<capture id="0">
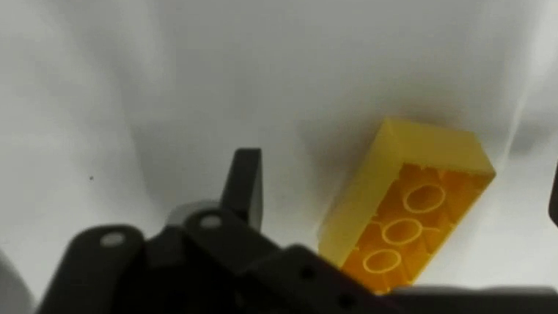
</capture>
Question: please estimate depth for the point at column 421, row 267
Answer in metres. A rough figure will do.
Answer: 0.19

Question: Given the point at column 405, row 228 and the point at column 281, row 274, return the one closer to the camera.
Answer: point at column 281, row 274

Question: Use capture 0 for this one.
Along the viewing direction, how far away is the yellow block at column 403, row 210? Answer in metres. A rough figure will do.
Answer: 0.17

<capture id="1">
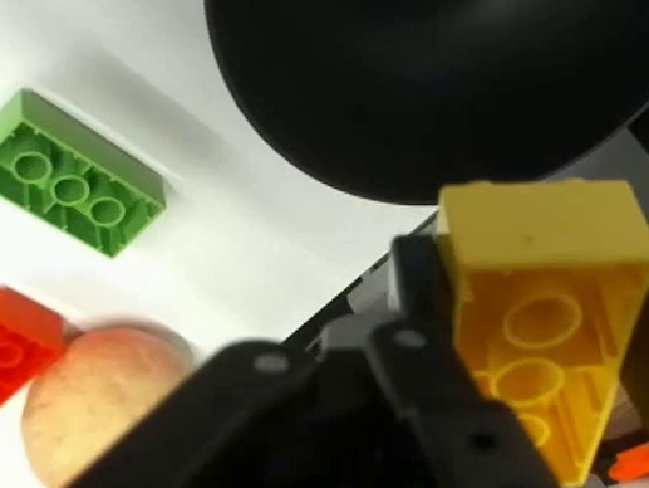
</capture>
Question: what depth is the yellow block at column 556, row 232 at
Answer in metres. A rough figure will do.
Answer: 0.15

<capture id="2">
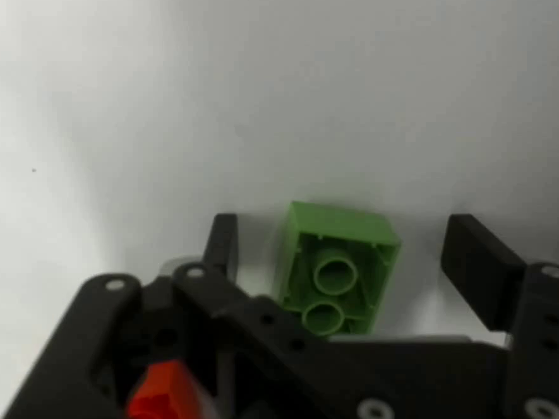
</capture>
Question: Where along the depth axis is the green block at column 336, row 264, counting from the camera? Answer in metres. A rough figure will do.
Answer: 0.15

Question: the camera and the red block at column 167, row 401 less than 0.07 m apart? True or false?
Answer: False

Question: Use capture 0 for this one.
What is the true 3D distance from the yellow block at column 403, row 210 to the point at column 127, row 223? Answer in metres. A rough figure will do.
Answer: 0.09

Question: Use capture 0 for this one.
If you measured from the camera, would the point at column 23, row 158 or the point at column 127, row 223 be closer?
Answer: point at column 23, row 158

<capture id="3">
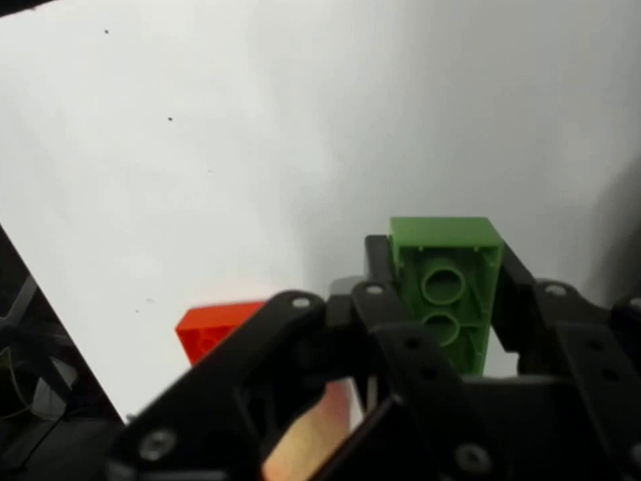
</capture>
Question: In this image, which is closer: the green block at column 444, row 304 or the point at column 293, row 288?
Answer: green block at column 444, row 304

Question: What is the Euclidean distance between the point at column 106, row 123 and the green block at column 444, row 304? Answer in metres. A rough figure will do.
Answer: 0.19

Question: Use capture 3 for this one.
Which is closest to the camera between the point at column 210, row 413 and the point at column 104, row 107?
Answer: point at column 210, row 413

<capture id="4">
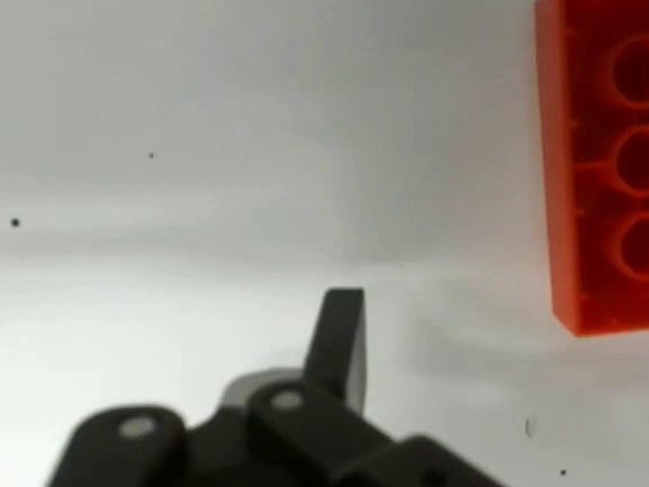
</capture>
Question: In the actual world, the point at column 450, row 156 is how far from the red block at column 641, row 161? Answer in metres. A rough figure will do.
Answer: 0.04

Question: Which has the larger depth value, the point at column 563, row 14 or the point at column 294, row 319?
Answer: point at column 294, row 319

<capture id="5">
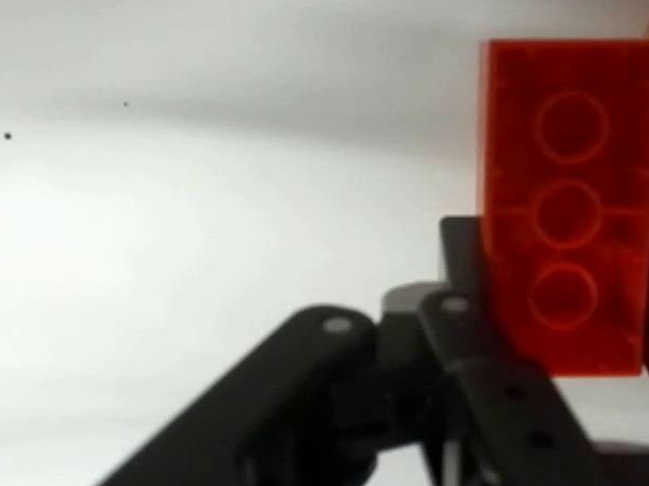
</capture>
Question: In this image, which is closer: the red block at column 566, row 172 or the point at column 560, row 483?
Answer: point at column 560, row 483

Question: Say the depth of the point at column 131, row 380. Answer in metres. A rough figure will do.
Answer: 0.23

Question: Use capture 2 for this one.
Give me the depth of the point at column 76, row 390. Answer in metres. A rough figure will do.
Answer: 0.08

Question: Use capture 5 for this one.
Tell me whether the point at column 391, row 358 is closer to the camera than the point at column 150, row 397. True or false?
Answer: True

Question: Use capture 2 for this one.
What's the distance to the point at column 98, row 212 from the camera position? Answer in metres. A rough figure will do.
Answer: 0.15

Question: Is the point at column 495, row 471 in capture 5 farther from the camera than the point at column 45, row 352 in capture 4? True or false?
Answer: False

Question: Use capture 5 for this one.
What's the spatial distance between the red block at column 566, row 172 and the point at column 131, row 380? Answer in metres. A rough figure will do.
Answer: 0.14

